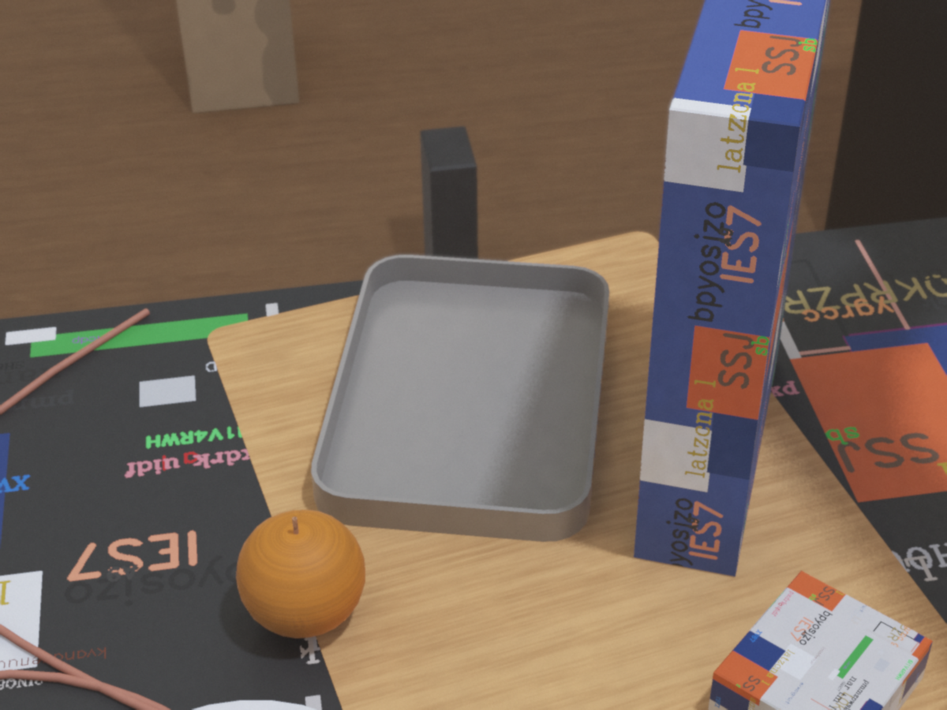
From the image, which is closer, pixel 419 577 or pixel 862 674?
pixel 862 674

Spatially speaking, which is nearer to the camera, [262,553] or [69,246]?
[262,553]

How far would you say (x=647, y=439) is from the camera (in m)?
0.79

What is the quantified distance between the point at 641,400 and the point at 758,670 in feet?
0.74

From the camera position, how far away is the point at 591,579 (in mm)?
838

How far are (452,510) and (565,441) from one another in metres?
0.09

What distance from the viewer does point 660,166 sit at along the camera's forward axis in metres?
2.79

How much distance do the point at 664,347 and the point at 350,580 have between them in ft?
0.63

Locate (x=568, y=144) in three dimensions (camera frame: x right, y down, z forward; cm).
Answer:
(16.8, -37.2, 283.9)

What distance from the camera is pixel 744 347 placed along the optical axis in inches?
29.07

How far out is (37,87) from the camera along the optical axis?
3006 millimetres

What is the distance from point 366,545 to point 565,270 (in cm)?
24.3

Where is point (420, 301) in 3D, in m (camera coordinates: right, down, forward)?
(-0.034, -0.034, 1.010)

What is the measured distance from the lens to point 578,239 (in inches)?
103.42

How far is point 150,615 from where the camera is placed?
82.4 centimetres

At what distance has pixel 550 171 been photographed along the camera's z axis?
2.78 meters

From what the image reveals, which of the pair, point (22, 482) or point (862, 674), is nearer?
point (862, 674)
